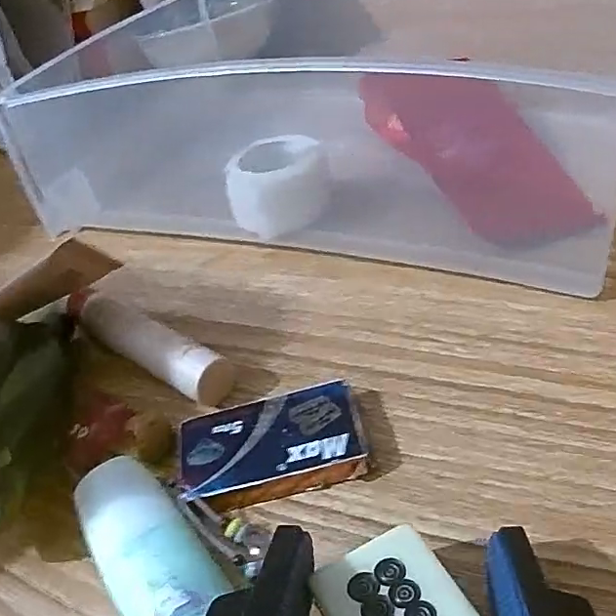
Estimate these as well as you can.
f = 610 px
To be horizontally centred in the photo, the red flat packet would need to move left.
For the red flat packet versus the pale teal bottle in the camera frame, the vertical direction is up.
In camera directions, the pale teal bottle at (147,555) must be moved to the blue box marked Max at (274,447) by 1.0 inches right, 0.9 inches up and 1.0 inches forward.
